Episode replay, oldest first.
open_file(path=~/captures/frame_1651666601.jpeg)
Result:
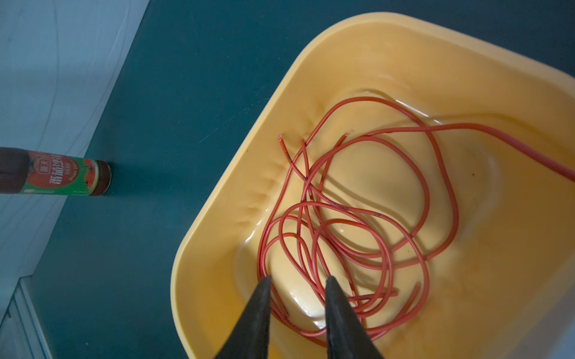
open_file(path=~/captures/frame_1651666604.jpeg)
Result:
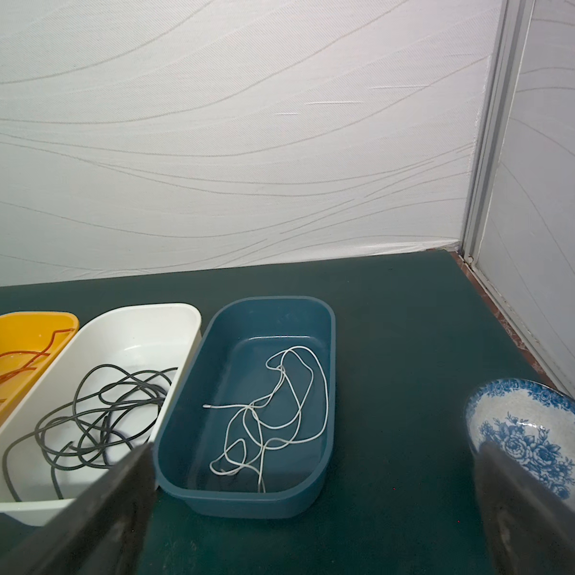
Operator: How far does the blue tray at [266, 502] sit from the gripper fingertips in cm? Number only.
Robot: 19.7
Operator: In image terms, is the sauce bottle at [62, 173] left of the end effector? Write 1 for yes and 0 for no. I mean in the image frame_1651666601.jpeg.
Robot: 1
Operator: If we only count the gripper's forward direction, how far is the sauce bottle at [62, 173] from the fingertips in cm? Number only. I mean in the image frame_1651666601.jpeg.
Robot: 17.9
